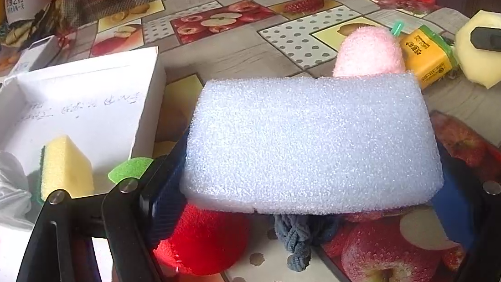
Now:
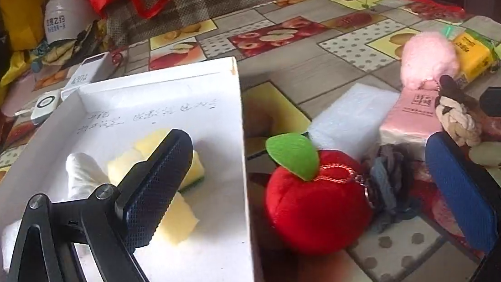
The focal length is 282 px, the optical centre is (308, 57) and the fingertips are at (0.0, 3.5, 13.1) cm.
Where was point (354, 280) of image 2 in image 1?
out of view
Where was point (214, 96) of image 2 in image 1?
[138, 89]
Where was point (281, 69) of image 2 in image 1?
[210, 60]
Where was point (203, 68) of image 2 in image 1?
[126, 59]
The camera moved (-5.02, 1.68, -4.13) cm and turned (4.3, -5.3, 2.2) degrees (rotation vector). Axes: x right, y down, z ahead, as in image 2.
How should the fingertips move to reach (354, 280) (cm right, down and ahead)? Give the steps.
Match in image 1: out of view, so can't triangulate
Estimated depth ≈ 12.4 cm
Right of the camera ≈ 2.7 cm
Down from the camera ≈ 12.9 cm
From the fingertips = (right, down, depth) - fingertips = (2.7, 12.9, 12.4) - (0.0, 3.5, 13.1) = (2.7, 9.4, -0.7) cm
Between the fingers? no
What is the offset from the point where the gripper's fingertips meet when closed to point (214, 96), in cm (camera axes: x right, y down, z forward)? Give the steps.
Match in image 1: (138, 89)
Lens distortion: too large to triangulate
Estimated depth ≈ 33.4 cm
Right of the camera ≈ -11.7 cm
Down from the camera ≈ 4.7 cm
From the fingertips = (right, down, depth) - fingertips = (-11.7, 4.7, 33.4) - (0.0, 3.5, 13.1) = (-11.7, 1.2, 20.3) cm
Between the fingers? no
